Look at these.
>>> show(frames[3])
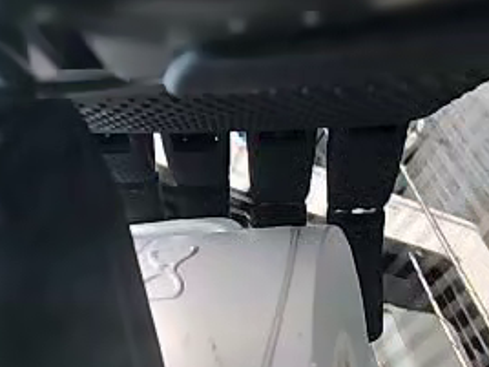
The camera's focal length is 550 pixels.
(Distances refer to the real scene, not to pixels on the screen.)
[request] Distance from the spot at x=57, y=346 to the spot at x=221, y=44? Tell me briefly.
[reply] ~3.5 cm
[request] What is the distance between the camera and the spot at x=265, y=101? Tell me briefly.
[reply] Its depth is about 8.7 cm.
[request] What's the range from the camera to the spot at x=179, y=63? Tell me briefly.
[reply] That's 6.2 cm.
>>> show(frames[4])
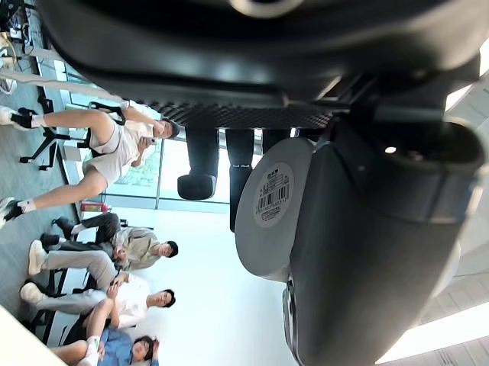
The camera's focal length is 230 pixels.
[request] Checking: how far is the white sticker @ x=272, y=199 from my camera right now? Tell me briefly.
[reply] Around 9.8 cm.
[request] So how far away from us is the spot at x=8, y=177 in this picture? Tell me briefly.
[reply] Roughly 155.3 cm.
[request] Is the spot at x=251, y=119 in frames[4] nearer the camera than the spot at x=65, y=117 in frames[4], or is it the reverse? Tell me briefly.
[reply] The spot at x=251, y=119 in frames[4], I think.
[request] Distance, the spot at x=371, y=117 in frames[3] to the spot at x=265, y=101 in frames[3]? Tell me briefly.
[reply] About 2.0 cm.
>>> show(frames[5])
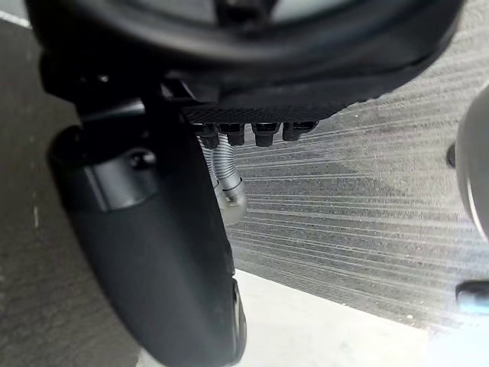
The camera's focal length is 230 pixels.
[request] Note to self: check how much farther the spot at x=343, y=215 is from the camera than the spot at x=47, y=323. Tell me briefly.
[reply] Something like 53.4 cm.
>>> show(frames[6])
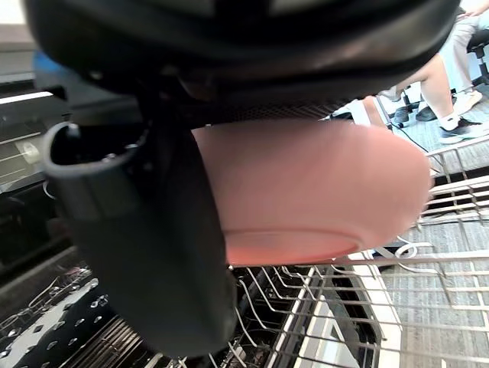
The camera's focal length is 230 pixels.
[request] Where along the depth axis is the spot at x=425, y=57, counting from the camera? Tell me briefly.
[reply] Approximately 5.6 cm.
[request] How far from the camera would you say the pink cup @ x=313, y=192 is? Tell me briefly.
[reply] 8.8 cm.
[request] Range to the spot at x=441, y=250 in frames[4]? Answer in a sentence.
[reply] The camera is 4.7 cm from the spot at x=441, y=250 in frames[4].
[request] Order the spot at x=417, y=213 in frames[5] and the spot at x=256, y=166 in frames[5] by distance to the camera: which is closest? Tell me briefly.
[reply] The spot at x=417, y=213 in frames[5] is nearer the lens.
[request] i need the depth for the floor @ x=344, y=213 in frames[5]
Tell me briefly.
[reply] 65.8 cm or so.
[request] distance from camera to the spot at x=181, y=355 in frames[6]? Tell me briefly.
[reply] It's about 8.2 cm away.
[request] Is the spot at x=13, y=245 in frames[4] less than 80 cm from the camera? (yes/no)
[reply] No.
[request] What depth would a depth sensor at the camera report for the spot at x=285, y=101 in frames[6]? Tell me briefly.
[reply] Depth: 6.7 cm.
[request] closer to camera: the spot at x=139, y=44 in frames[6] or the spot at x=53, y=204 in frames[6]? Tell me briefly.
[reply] Pretty sure it's the spot at x=139, y=44 in frames[6].
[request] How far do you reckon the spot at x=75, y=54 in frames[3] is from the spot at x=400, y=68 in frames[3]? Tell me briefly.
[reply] It comes to 3.5 cm.
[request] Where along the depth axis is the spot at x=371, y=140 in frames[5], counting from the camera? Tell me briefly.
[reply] It's 59.5 cm away.
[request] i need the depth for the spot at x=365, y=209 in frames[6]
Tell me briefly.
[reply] It's about 9.7 cm away.
